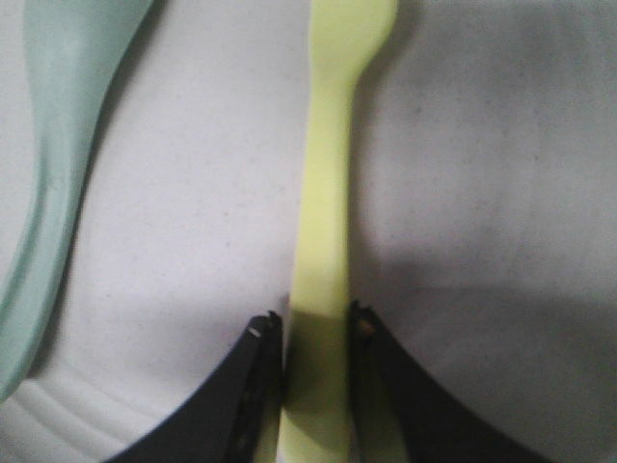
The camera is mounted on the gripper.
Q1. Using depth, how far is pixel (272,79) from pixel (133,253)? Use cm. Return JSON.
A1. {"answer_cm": 6.2}

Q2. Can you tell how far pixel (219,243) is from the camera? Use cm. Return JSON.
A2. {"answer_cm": 13.3}

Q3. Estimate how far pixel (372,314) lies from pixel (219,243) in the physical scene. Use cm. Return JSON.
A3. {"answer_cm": 4.8}

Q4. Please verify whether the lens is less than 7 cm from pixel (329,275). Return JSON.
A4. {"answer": false}

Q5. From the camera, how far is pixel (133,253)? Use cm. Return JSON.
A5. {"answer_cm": 13.6}

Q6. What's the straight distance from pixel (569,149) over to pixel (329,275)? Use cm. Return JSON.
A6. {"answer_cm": 6.7}

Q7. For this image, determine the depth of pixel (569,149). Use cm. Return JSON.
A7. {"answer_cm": 11.9}

